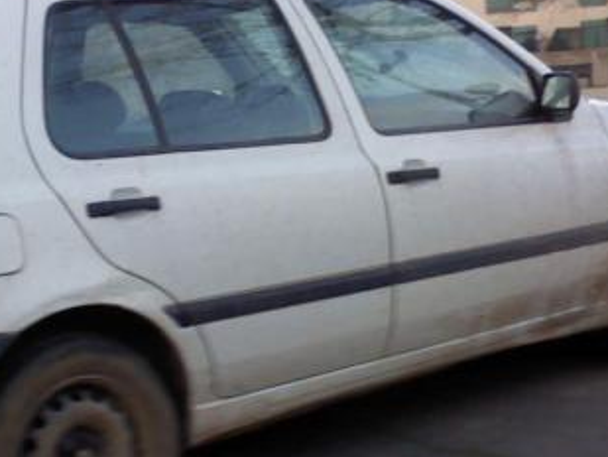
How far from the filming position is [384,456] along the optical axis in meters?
4.47

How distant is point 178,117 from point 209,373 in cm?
80

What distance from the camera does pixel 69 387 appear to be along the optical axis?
3404mm

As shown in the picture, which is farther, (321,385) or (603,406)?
(603,406)

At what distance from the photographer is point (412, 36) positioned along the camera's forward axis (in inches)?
182

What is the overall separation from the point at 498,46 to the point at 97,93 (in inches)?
73.9

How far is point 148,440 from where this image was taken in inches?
141

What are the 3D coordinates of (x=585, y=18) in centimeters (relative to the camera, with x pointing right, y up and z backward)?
(1027, 770, -4646)

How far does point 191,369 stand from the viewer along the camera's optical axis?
12.0 feet

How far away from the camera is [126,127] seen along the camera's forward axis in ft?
11.9

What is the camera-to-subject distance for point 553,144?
4.80m

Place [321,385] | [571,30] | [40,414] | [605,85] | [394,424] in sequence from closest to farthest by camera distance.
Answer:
[40,414] < [321,385] < [394,424] < [605,85] < [571,30]

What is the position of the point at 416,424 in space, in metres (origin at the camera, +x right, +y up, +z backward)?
(0.43, -0.76, -4.82)

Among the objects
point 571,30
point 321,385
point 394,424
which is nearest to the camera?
point 321,385

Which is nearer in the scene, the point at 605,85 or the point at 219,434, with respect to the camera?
the point at 219,434

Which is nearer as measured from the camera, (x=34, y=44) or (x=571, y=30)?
(x=34, y=44)

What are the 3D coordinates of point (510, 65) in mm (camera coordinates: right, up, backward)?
(794, 629, -4865)

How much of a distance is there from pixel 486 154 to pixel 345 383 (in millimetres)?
1026

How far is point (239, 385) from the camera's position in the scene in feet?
12.5

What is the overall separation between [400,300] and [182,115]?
101cm

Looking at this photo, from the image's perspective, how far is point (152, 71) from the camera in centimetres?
378

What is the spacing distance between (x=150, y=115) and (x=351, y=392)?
120cm

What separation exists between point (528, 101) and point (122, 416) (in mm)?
2147
